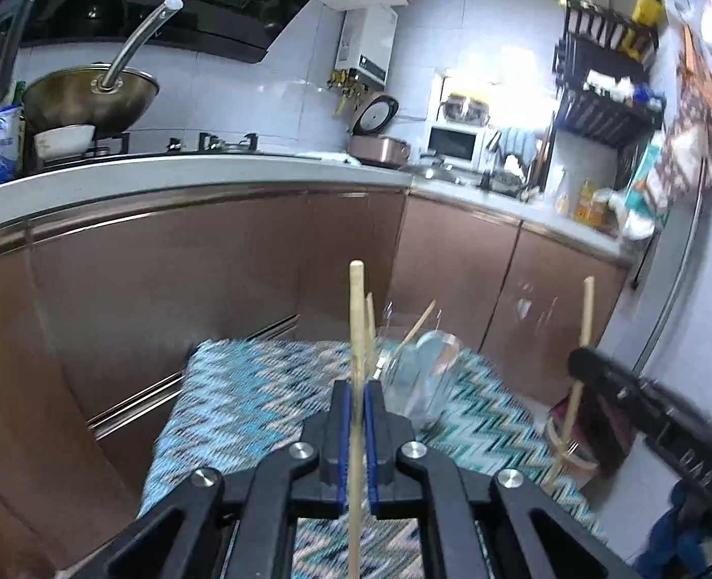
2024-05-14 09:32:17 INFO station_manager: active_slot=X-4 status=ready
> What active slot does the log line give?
X-4
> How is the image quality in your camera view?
The picture is a bit soft, with wide-angle distortion and a bright, washed-out patch on the back wall.
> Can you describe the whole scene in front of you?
I'm in a kitchen with brown cabinets, a curved-looking countertop, a stove with a wok on it and a white-tiled wall. In front of me is a surface covered with a blue, green and white zigzag cloth, with a clear container on it. My black gripper jaws are holding a thin wooden stick upright, and part of another black gripper shows at the right.
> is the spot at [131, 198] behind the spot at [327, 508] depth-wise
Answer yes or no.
yes
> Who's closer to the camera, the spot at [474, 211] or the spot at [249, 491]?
the spot at [249, 491]
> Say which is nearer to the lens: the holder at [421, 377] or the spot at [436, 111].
the holder at [421, 377]
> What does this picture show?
It shows a black gripper holding a wooden stick over a zigzag-patterned cloth in a kitchen with brown cabinets.
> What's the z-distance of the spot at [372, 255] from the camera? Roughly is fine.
about 1.08 m
